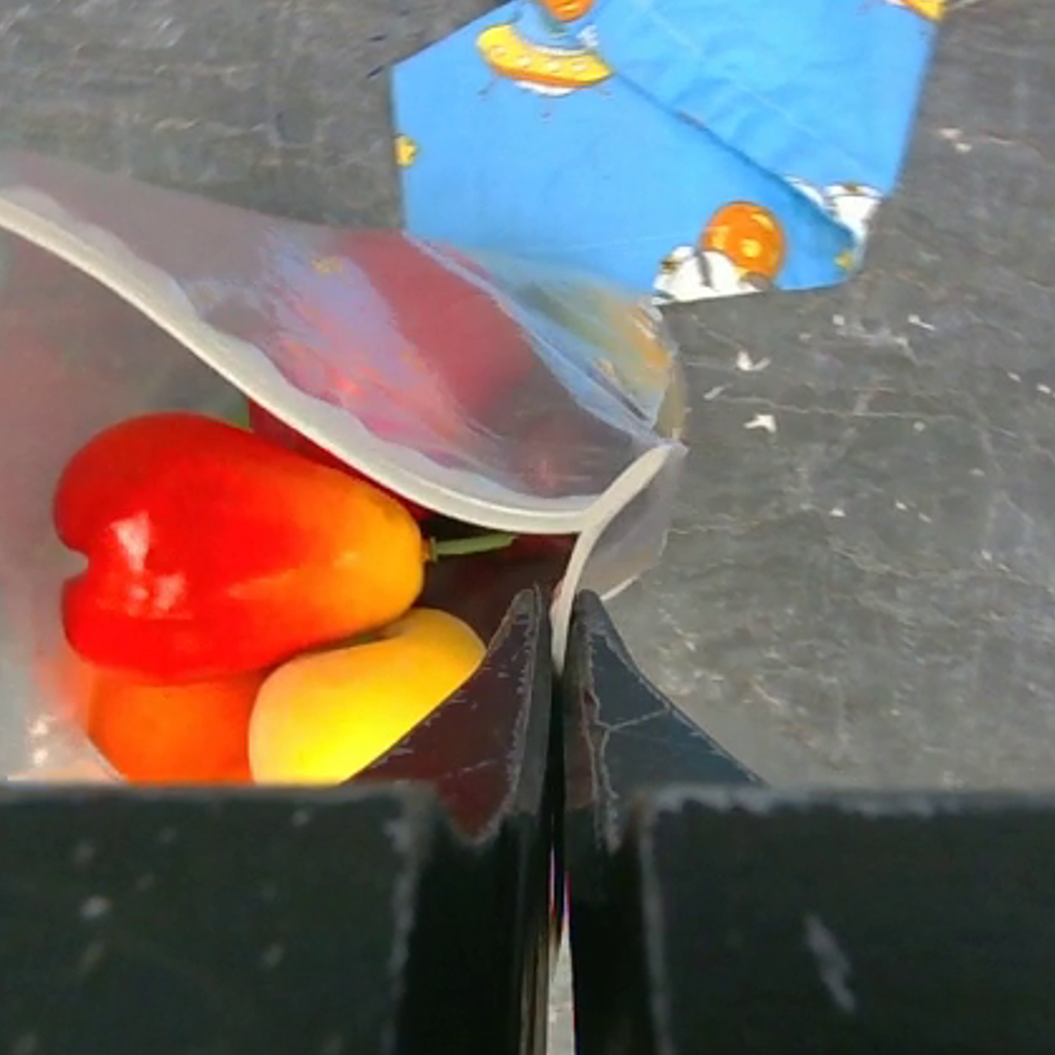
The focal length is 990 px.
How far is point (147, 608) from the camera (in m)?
0.211
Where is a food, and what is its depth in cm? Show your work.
Position in the image: (333, 708)
Edge pixels: (251, 770), (455, 617)
Apparent size = √((455 − 251)² + (770 − 617)²) = 255 px
Physical size ≈ 5.6 cm
Distance = focal length × physical size / apparent size = 990 × 5.6 / 255 = 21.7 cm
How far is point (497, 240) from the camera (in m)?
0.380
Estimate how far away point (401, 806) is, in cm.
3.6
